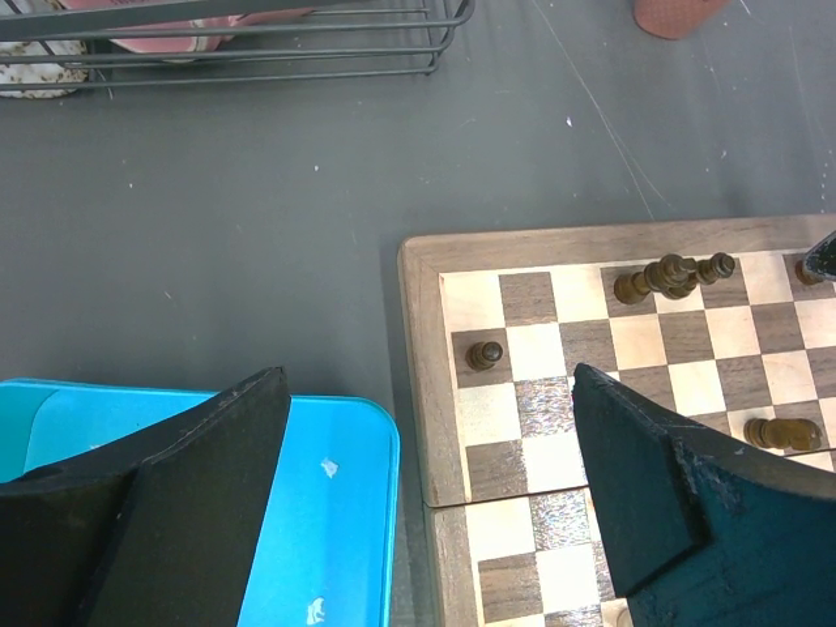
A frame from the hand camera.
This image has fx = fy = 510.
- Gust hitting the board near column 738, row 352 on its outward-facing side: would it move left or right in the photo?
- left
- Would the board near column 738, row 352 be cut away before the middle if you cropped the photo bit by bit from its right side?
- yes
